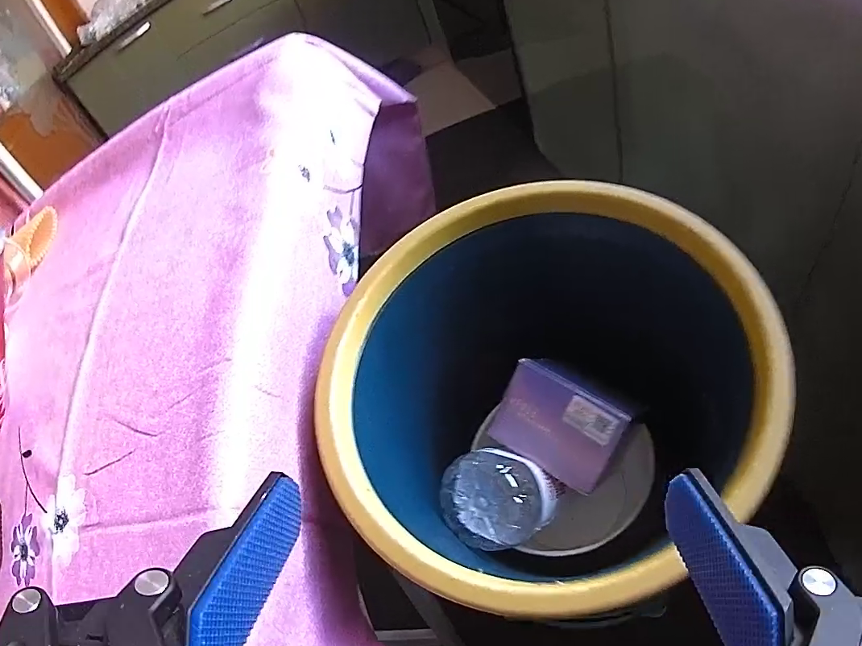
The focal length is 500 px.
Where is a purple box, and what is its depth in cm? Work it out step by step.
Position in the image: (563, 422)
Edges: (505, 390), (615, 456)
Size in the image = √((615 - 505)² + (456 - 390)²) = 128 px
Real size ≈ 7.7 cm
Distance from the camera = focal length × real size / size in the image = 500 × 7.7 / 128 = 30.1 cm
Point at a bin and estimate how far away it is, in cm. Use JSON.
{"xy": [563, 591], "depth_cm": 17.1}
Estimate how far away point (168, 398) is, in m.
0.206
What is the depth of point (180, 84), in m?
1.403
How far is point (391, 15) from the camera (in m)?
1.532
